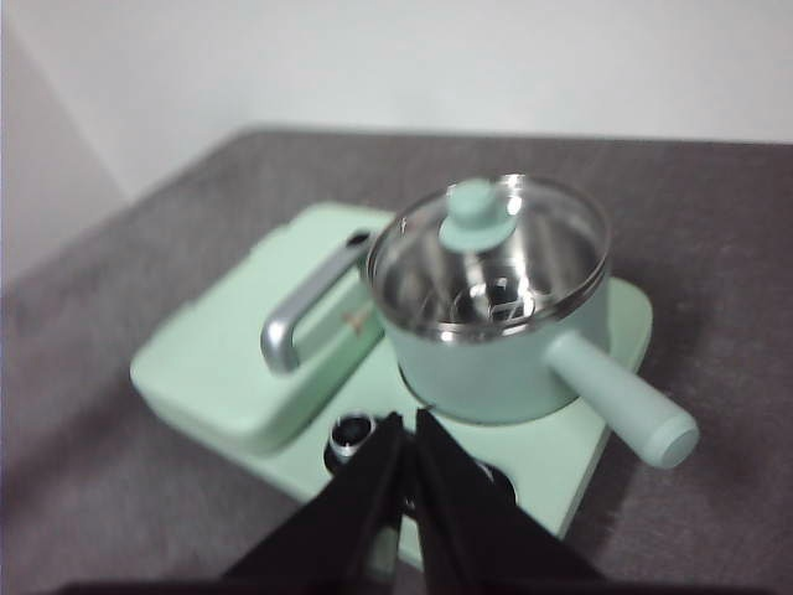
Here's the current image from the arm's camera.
The lid at pixel (511, 259) sits 40.9 centimetres from the camera.
The true length of the lid at pixel (511, 259), not its pixel size, is 15.5 centimetres.
The depth of the pot at pixel (486, 278) is 42.1 centimetres.
